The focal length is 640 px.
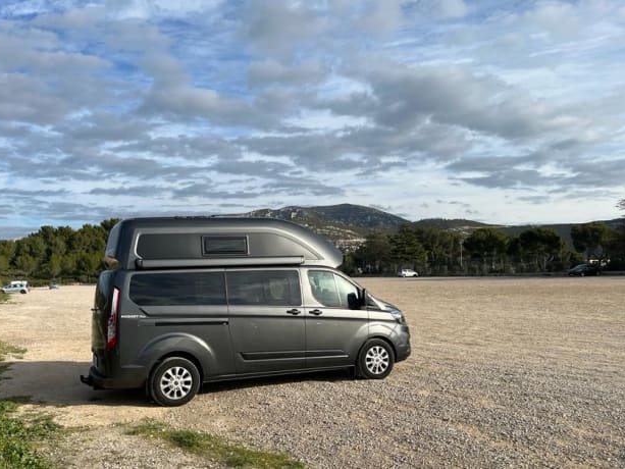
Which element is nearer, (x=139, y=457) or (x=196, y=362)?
(x=139, y=457)

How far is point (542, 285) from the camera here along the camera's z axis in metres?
43.5

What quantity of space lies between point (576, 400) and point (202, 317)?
471cm

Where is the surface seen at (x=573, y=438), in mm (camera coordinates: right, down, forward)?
(2482, 1947, 6163)

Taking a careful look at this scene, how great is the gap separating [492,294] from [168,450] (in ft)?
102

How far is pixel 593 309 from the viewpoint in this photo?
2216 centimetres

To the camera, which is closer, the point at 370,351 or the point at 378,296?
the point at 370,351

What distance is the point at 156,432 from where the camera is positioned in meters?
6.63

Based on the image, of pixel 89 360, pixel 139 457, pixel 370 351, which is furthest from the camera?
pixel 89 360

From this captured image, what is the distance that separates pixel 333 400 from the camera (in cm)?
805

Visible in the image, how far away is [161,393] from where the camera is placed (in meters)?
7.99

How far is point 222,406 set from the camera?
8021 mm

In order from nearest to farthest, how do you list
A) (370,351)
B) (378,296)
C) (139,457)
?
(139,457) → (370,351) → (378,296)

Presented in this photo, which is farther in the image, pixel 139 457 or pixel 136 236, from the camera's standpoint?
pixel 136 236

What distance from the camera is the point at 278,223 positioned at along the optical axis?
30.1ft

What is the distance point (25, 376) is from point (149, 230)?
430 cm

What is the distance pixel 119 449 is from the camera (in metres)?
6.02

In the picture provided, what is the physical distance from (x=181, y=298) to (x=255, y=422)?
202 cm

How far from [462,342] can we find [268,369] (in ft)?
21.2

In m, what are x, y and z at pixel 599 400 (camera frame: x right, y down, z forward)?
(3.42, 1.98, 7.74)

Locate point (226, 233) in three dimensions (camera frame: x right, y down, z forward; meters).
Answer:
(-1.18, -0.01, 8.75)

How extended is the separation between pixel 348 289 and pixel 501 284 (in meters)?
41.4

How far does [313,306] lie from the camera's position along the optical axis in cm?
902
